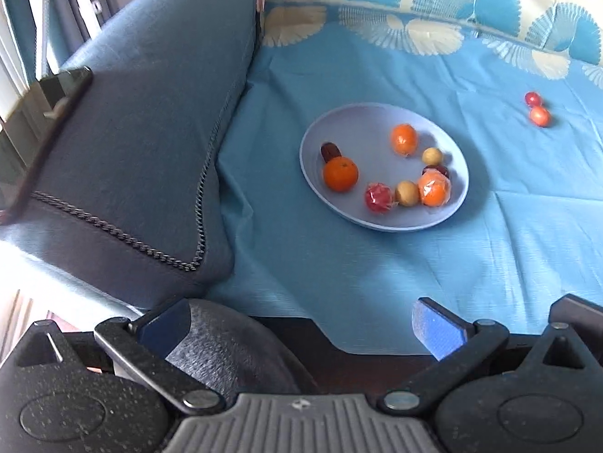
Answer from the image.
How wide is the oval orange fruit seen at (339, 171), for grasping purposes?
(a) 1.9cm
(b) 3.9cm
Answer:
b
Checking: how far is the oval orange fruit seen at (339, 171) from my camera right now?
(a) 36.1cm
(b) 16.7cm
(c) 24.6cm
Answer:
a
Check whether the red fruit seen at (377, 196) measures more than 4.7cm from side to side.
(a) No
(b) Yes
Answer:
a
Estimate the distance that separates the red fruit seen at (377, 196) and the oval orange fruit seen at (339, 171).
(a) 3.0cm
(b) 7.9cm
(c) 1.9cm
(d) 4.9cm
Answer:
d
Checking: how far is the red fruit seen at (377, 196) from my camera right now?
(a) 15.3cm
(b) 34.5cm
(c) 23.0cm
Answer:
b
